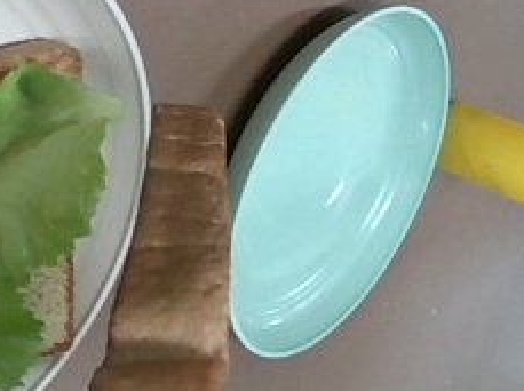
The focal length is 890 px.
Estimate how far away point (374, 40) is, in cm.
47.3
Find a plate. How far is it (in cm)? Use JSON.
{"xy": [335, 154], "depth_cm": 50.2}
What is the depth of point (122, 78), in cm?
32.5
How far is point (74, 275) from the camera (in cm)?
33.9
